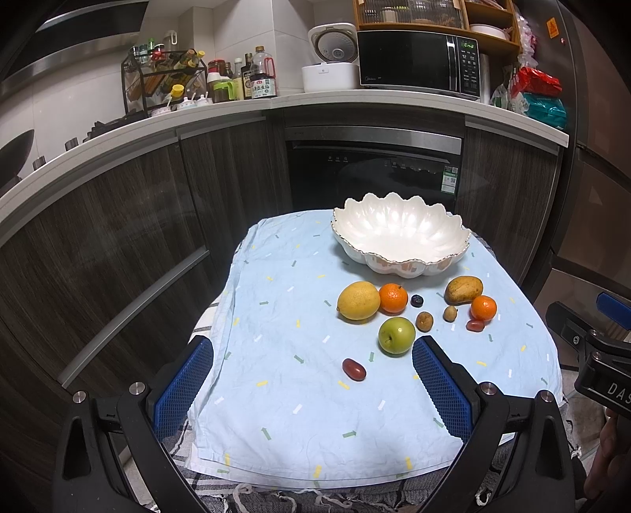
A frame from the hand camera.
depth at the white scalloped bowl seen at (x=400, y=229) ... 541 mm
the green apple seen at (x=396, y=336) vs the lemon seen at (x=358, y=299) closest ... the green apple
depth reading for the oven seen at (x=373, y=169) ... 707 mm
range to the blueberry seen at (x=417, y=300) ... 358 mm
lens-to-surface at (x=395, y=95) distance ... 508 mm
